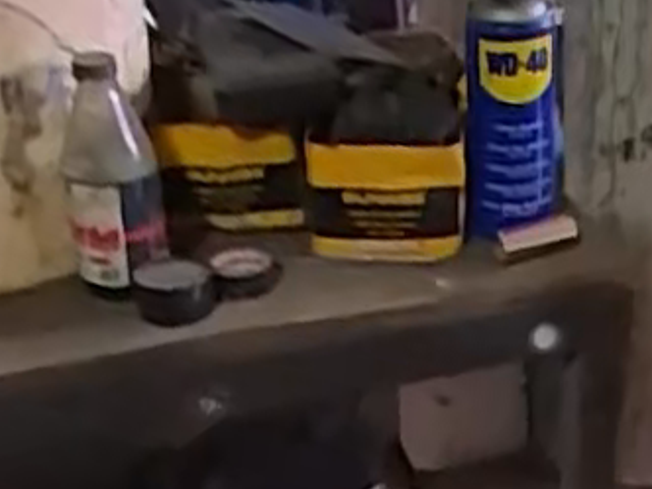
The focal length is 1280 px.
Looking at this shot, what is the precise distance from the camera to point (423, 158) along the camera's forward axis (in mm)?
924

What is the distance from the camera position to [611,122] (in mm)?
1847

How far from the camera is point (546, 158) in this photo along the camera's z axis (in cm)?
94.2

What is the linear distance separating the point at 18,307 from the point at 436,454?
4.364 feet

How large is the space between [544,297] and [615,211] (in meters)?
1.10

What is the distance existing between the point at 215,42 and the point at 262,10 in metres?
0.05

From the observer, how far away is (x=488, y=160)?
95.0 centimetres

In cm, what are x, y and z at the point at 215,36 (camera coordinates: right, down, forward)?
(-9.2, -17.7, 113.3)

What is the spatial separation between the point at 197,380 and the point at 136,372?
0.04 m

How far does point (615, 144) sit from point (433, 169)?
960 mm

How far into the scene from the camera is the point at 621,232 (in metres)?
2.01

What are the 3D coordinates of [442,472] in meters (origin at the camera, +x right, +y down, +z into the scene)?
(0.199, 0.391, 2.187)

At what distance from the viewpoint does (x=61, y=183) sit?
90.9cm

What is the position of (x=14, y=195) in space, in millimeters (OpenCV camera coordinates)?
(-208, -32, 918)

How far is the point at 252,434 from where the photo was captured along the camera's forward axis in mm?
1500

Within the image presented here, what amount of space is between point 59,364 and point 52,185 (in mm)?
122

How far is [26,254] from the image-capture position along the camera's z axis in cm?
93.3

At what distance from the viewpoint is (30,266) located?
3.073 ft

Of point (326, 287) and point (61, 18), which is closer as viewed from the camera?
point (61, 18)
